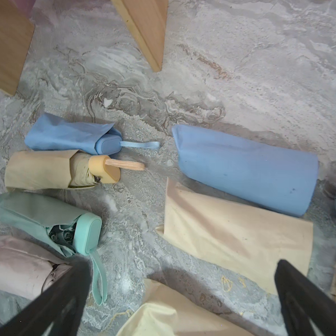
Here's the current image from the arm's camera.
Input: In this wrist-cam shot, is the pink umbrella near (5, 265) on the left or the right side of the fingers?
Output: The pink umbrella near (5, 265)? left.
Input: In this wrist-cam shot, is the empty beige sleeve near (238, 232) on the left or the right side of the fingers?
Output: The empty beige sleeve near (238, 232)? right.
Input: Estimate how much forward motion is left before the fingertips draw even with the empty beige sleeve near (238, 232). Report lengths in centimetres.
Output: Looks like 9.2 cm.
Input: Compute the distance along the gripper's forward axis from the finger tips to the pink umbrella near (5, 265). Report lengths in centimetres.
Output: Approx. 11.9 cm.
